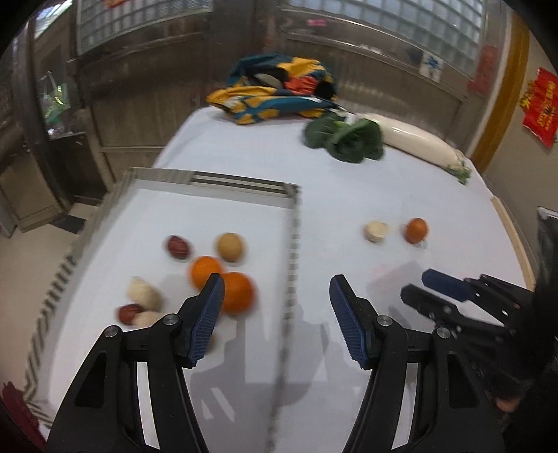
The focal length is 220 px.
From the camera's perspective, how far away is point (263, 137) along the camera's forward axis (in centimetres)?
37.5

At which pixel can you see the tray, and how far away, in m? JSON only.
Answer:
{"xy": [294, 244], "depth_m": 0.210}

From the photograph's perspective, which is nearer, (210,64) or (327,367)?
(327,367)

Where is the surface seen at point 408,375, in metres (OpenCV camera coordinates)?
(0.122, 0.137, 0.136)

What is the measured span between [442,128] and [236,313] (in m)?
0.817

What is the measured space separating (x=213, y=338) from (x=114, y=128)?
3.152 ft

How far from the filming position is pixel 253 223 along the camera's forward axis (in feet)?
0.769

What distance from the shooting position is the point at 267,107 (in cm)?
38.5

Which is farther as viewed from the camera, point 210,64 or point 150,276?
point 210,64

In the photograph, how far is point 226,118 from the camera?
0.427 metres

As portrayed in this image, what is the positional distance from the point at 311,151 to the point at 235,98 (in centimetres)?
20.2

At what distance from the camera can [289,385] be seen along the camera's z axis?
0.134 metres

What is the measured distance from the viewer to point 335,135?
353 mm

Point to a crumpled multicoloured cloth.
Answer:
(275,88)

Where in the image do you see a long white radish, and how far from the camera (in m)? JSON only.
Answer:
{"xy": [415, 139], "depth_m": 0.381}

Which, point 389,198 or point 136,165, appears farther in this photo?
point 136,165

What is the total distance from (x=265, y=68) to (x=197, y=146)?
0.965 ft

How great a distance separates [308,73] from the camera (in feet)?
1.378

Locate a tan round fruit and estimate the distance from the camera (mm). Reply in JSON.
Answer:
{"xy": [229, 247], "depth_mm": 185}

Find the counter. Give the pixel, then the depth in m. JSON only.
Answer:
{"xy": [342, 180], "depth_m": 0.307}

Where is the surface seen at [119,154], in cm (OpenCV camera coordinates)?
(-73.0, -33.8, 75.9)

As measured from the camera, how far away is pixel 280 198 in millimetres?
245
